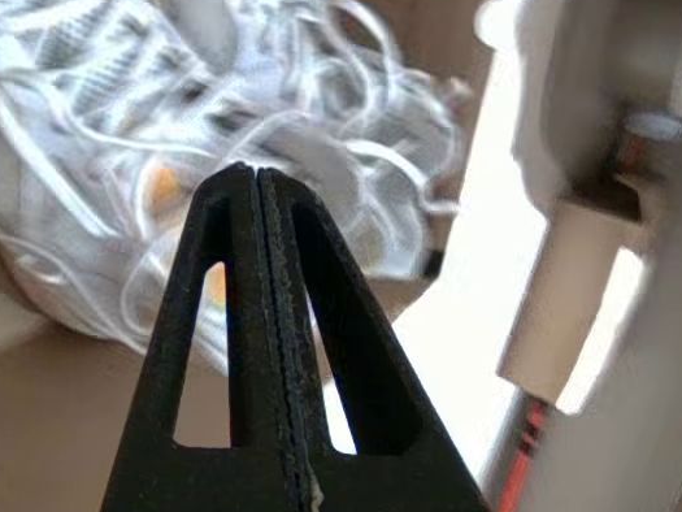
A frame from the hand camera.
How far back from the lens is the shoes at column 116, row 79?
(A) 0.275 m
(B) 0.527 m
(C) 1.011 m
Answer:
A
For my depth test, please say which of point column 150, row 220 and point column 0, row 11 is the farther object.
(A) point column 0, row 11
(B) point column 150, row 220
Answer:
B
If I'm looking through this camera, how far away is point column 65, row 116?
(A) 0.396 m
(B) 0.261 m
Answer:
B
